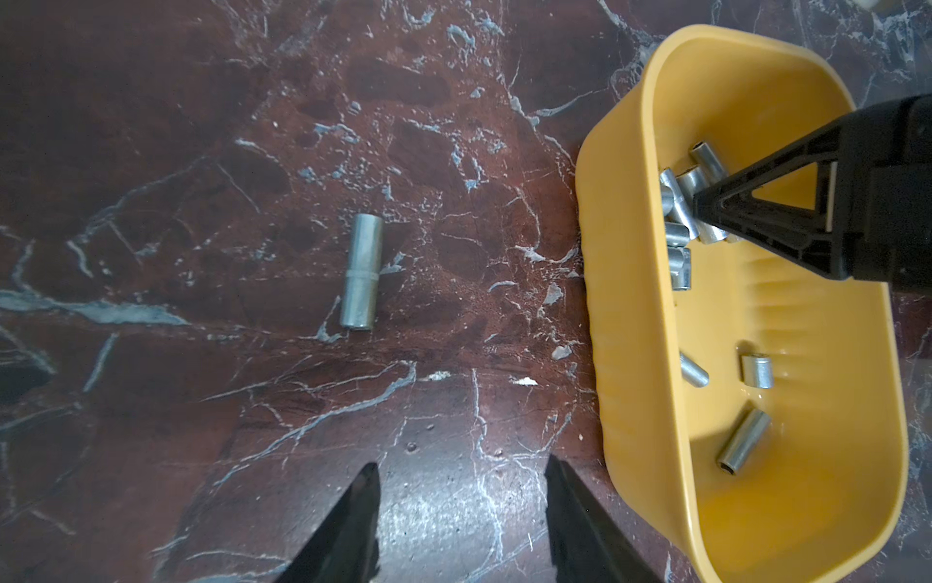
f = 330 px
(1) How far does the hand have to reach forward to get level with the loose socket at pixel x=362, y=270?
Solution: Looks like 71 mm.
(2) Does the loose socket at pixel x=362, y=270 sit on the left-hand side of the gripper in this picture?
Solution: yes
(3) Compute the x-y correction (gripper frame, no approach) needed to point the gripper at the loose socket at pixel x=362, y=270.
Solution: Move 46 mm to the left and 30 mm up.
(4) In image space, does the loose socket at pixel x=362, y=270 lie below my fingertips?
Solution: No.
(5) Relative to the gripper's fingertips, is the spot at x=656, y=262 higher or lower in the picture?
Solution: In the picture, the spot at x=656, y=262 appears higher than the gripper's fingertips.
